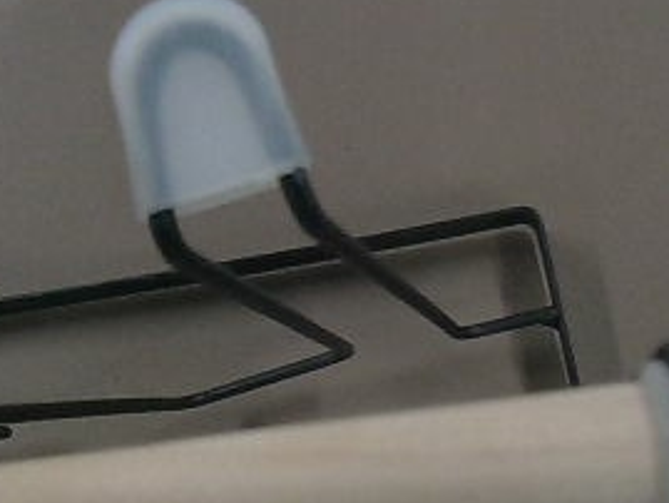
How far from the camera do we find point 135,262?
30.3 cm

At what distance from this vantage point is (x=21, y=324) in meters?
0.303

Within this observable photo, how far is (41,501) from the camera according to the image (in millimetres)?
107

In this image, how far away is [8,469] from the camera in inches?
4.38

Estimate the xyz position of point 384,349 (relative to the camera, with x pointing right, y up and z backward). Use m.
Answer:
(0.012, -0.024, -0.287)

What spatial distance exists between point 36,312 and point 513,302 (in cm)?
12.4

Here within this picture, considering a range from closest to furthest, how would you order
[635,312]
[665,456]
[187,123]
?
[665,456] → [187,123] → [635,312]

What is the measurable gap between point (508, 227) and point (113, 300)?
0.338ft

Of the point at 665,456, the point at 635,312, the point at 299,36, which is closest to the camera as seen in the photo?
the point at 665,456

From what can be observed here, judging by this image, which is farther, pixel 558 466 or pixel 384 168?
pixel 384 168

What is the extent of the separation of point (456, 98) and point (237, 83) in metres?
0.169

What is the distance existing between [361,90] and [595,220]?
6.8cm

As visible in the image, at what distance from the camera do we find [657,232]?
0.934 ft

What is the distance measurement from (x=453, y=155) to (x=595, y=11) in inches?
1.99

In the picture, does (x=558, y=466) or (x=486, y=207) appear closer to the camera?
(x=558, y=466)

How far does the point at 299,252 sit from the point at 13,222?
0.259ft

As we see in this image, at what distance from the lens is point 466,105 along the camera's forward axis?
299 millimetres

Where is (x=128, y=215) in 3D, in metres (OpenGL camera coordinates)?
(-0.054, 0.009, -0.305)

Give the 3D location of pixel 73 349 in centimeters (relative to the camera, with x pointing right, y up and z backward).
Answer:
(-6.8, -2.6, -29.9)

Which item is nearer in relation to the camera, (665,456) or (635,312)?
(665,456)

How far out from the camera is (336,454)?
10.5 centimetres

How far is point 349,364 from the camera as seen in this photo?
0.944 feet

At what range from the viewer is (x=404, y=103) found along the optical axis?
0.301 m
